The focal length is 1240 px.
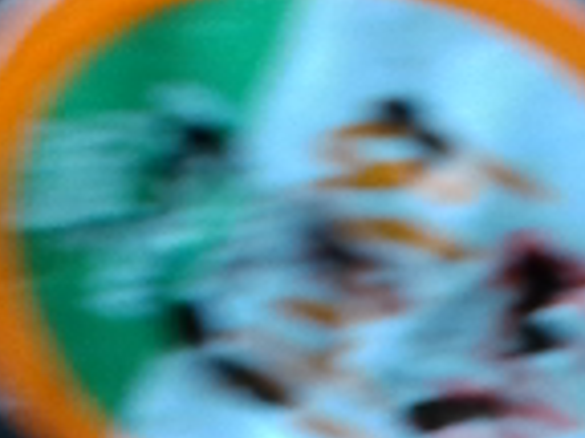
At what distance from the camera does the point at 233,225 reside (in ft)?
0.248

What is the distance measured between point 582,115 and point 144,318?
3.2 cm

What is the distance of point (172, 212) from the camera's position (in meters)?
0.075

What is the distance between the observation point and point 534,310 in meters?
0.076

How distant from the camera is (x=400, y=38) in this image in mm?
66

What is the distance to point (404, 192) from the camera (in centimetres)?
7.2

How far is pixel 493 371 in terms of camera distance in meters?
0.080

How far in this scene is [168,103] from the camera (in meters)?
0.070

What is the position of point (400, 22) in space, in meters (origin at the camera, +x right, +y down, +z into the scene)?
(0.006, -0.010, 0.065)

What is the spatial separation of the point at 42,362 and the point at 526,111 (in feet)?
0.123

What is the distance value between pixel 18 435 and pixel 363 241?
0.166ft

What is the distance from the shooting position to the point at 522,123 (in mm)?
68

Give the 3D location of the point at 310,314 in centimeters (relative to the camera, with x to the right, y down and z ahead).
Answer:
(0.1, 0.6, 8.0)

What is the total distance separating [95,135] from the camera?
72 mm

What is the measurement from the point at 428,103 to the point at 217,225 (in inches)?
0.62

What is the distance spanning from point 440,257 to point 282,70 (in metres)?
0.016

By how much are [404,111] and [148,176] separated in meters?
0.016

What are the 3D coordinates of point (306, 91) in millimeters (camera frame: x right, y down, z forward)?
(1, -7, 69)
